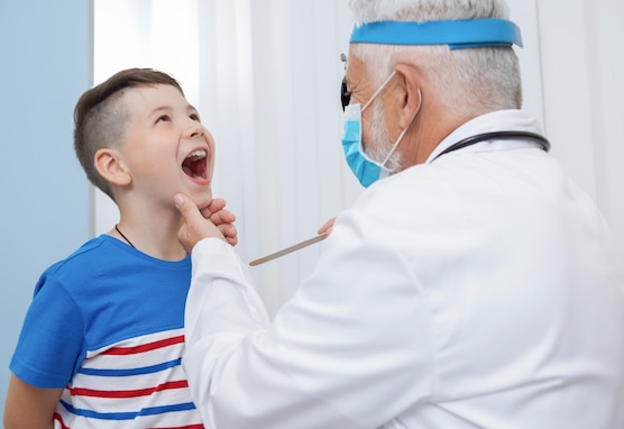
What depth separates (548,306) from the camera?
0.66 m

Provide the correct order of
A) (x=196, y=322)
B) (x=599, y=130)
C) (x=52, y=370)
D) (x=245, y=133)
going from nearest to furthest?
(x=196, y=322) < (x=52, y=370) < (x=599, y=130) < (x=245, y=133)

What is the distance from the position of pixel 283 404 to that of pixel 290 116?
3.54ft

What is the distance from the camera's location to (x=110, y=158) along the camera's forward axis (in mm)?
1217

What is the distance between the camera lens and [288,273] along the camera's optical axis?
1.66m

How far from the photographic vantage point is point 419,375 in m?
0.67

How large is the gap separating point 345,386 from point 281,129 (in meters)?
1.09

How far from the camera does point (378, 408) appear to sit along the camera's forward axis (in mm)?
682

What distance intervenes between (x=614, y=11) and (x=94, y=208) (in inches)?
58.9

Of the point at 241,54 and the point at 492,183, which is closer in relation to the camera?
the point at 492,183

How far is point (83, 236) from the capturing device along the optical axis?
6.27ft

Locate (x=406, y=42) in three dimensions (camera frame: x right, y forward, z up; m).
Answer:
(0.13, 0.87, 0.24)

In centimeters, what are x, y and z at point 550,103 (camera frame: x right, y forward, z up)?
(49, 129, 23)

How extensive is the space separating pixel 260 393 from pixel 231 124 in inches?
47.5

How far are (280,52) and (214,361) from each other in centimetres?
111

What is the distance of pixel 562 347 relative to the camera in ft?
2.18

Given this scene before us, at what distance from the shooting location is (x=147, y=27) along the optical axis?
78.0 inches

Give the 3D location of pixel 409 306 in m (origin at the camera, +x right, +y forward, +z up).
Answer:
(0.10, 0.66, -0.10)

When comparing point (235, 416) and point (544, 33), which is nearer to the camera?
point (235, 416)

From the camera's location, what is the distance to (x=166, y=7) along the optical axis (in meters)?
1.94

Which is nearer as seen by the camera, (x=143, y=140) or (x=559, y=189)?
(x=559, y=189)

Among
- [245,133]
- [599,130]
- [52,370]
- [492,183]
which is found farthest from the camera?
[245,133]

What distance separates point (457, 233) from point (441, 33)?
1.04 feet
